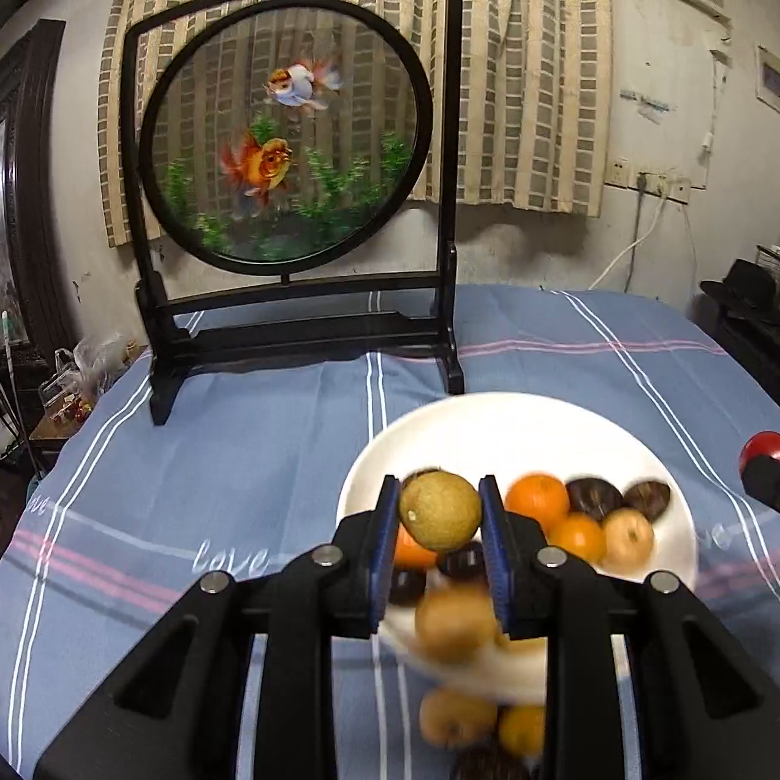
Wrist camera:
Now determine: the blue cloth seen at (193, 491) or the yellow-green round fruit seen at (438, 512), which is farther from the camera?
blue cloth

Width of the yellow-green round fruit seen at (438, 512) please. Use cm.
2.5

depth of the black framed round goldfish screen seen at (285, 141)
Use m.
0.278

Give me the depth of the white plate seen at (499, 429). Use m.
0.323

